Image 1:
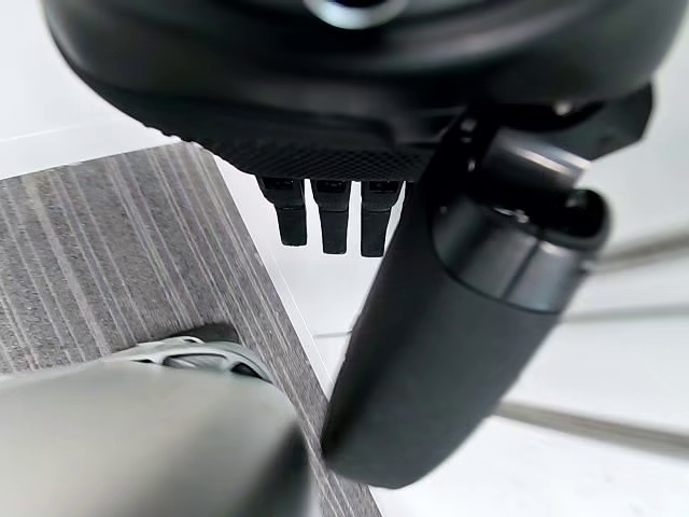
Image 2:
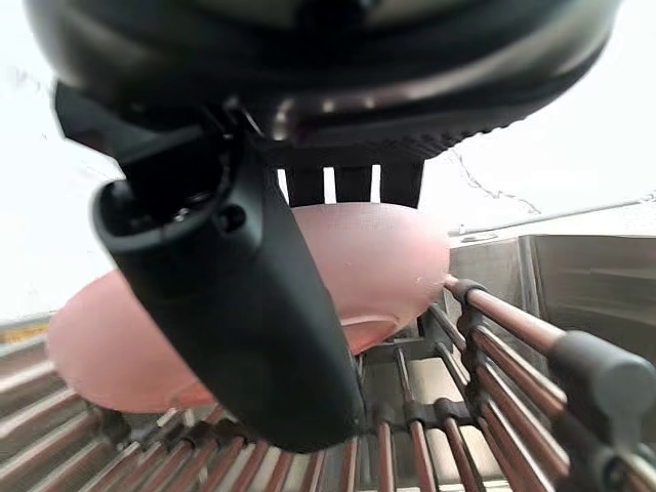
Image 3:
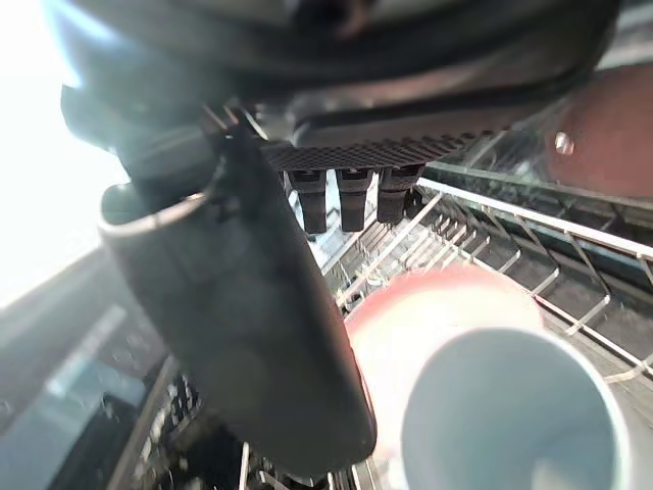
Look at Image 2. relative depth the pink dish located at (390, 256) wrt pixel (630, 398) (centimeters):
6
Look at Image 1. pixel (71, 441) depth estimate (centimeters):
8
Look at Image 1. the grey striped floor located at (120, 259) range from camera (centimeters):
53
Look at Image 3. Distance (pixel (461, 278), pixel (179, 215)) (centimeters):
26
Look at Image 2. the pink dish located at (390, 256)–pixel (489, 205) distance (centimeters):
32
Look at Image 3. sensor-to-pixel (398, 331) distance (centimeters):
30
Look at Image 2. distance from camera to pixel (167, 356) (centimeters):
11
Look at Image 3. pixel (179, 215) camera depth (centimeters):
5
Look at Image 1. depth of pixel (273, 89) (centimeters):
4
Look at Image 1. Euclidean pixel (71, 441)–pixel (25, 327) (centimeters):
57
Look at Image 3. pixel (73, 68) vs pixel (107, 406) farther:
pixel (107, 406)
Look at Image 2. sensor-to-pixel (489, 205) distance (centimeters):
38
